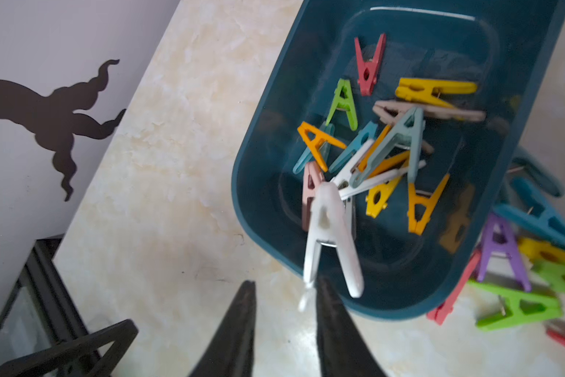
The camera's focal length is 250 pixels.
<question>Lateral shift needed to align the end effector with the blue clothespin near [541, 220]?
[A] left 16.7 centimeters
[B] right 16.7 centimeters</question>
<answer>[B] right 16.7 centimeters</answer>
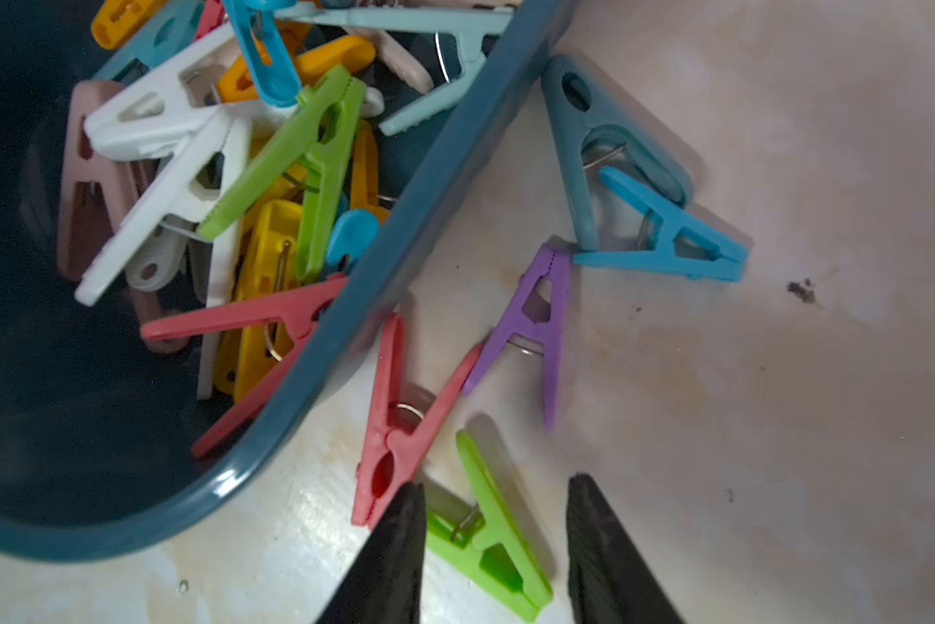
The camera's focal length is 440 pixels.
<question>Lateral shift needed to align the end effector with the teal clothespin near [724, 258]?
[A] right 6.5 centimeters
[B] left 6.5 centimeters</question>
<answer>[A] right 6.5 centimeters</answer>
